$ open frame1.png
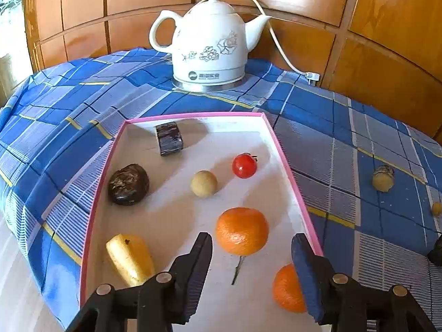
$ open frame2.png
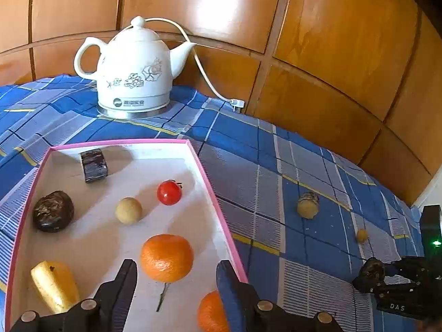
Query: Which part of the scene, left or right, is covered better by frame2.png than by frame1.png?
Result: Right.
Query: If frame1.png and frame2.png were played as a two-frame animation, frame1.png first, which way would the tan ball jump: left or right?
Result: Left.
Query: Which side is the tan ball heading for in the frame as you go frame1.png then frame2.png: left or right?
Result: Left.
